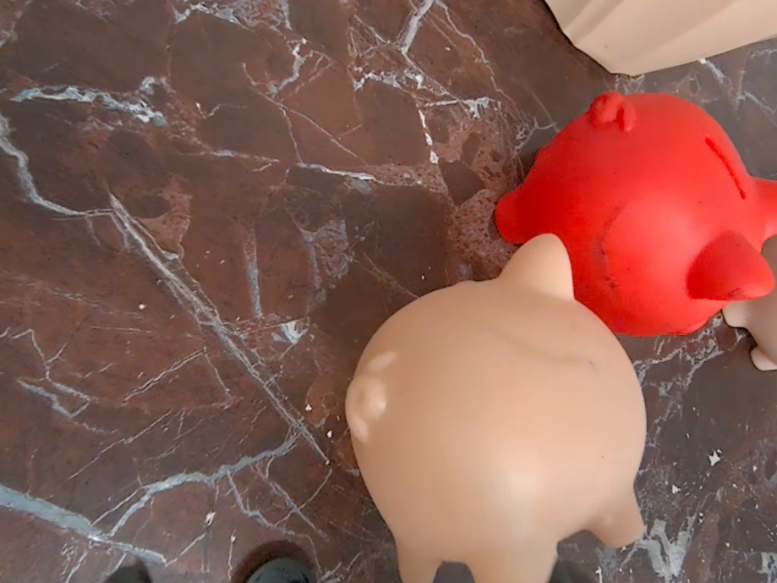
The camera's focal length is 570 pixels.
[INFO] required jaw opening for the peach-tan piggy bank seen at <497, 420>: 4.2 inches
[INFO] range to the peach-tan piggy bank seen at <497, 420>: 7.4 inches
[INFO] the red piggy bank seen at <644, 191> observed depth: 10.0 inches
